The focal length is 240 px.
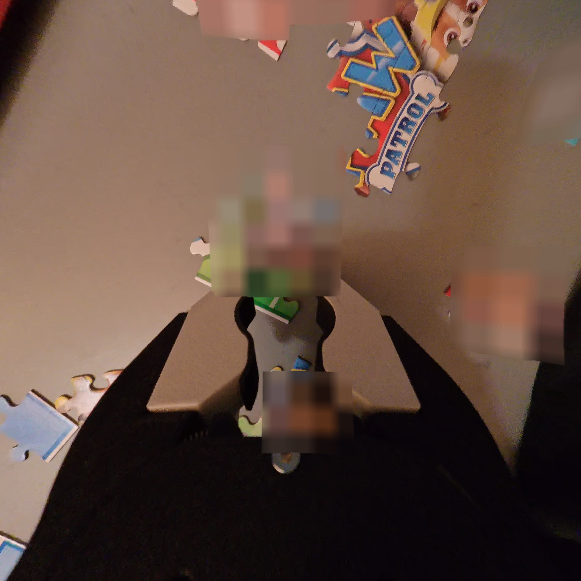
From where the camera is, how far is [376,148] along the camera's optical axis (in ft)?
0.505

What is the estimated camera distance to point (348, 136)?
15.3 centimetres

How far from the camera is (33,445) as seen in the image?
15.8 cm

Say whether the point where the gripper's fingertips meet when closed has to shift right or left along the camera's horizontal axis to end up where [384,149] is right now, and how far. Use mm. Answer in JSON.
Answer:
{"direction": "right", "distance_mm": 59}

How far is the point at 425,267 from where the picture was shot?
0.530 ft

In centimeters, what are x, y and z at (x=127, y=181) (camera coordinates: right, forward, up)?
(-9.9, 14.9, 6.6)

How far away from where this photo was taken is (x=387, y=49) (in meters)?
0.149

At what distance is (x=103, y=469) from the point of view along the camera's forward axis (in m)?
0.051

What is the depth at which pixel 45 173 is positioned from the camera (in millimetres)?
146

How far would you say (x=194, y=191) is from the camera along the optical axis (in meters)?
0.151

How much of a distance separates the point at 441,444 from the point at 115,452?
0.073m

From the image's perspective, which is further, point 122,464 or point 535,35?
point 535,35

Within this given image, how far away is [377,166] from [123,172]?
0.157 m

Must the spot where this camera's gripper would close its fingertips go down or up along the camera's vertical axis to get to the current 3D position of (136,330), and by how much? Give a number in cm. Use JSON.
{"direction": "down", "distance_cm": 4.0}

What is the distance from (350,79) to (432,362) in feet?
0.555

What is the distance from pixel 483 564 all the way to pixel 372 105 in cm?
19.5

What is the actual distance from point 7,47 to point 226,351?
8.68 inches

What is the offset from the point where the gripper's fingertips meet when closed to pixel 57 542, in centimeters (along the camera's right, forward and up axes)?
(-4.0, -11.1, -5.8)

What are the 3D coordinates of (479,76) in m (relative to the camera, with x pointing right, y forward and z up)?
(0.118, 0.153, 0.134)

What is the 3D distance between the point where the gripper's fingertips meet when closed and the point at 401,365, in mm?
93

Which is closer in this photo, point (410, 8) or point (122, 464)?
point (122, 464)

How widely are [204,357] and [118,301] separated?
0.371 feet

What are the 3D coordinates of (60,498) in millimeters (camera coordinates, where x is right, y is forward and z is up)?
(-44, 47, -40)

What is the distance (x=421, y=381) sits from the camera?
0.229 feet
